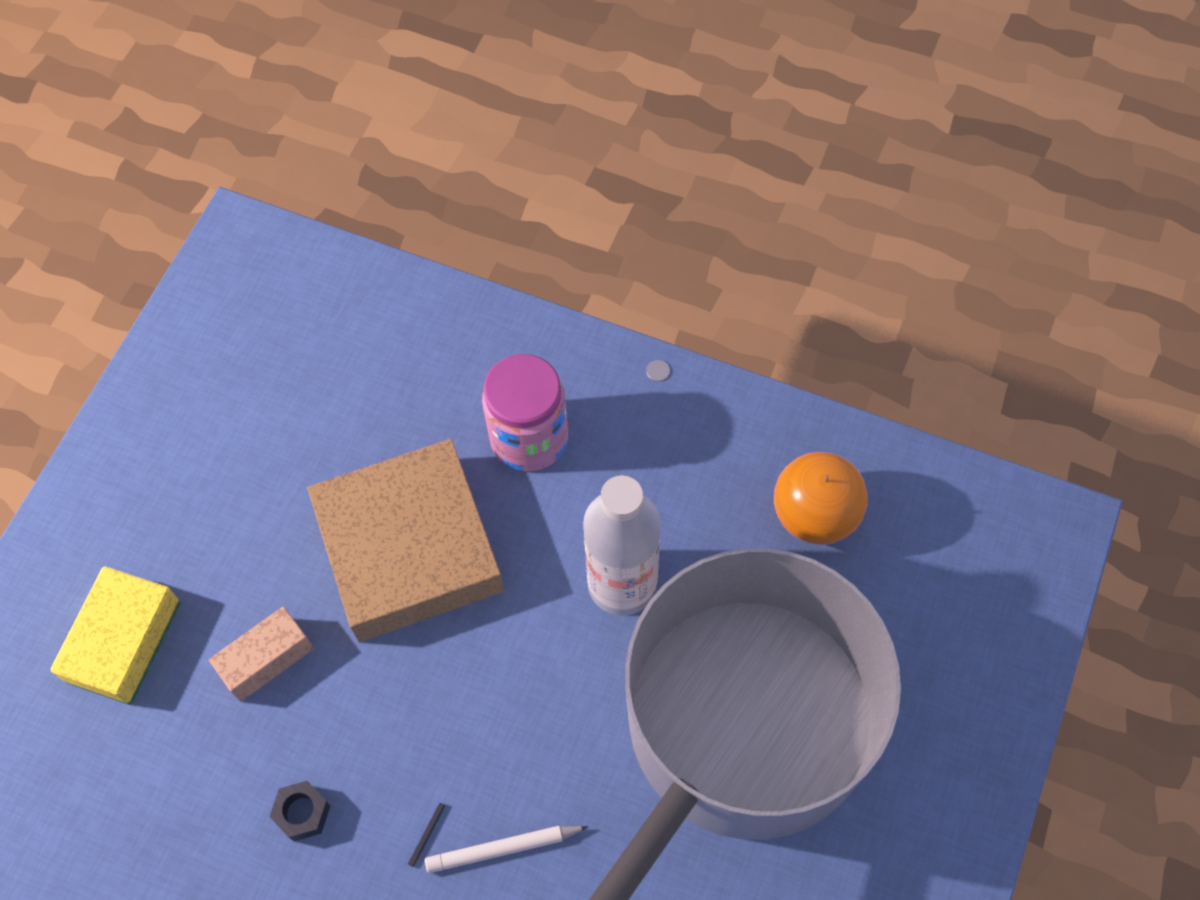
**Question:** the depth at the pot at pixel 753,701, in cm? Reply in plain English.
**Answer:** The range from the camera to the pot at pixel 753,701 is 115.0 centimeters.

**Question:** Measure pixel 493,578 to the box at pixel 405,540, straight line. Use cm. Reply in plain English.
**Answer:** Pixel 493,578 and the box at pixel 405,540 sit about 7.9 centimeters from each other.

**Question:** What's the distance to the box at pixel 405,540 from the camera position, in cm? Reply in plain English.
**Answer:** Seen from the camera, the box at pixel 405,540 lies at a depth of 117.2 centimeters.

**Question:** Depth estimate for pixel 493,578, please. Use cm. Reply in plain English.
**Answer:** The camera is separated from pixel 493,578 by 116.1 centimeters.

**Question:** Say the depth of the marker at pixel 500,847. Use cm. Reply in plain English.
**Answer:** In this image, the depth of the marker at pixel 500,847 is roughly 109.8 centimeters.

